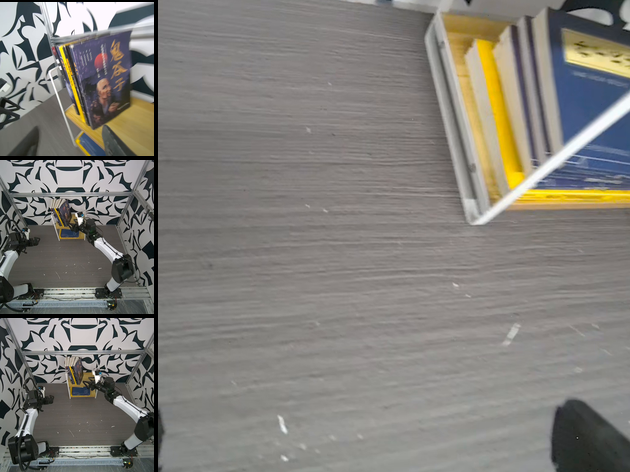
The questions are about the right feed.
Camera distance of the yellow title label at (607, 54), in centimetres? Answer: Around 36.1 centimetres.
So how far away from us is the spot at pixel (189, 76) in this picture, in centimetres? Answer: 33.0 centimetres, roughly.
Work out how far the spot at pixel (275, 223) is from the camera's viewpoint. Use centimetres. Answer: Close to 31.4 centimetres.
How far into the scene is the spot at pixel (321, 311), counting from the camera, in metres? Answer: 0.305 metres or so.
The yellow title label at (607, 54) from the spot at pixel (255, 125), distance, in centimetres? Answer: roughly 30.9 centimetres
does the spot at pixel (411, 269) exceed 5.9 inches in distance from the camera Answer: Yes.
